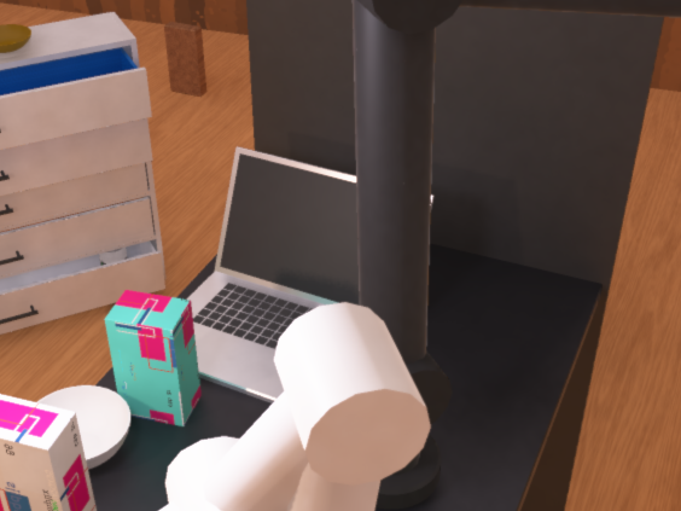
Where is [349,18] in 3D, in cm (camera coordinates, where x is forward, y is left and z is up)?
(157.6, -1.4, 37.0)

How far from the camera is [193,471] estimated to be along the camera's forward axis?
0.90 meters

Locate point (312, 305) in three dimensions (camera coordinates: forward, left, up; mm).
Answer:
(1580, 45, -78)

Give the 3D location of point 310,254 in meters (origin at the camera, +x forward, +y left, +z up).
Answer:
(1.582, 0.047, 0.002)

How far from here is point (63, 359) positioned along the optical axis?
8.200ft

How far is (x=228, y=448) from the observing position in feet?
3.00

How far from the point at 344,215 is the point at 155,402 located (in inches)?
16.45

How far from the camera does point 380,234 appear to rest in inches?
41.22

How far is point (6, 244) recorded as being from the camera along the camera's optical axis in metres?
2.49

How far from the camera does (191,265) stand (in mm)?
2837

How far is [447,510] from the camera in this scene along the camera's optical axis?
1.25 metres

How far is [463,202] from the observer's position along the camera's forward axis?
5.487 ft

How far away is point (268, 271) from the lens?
1.61 meters
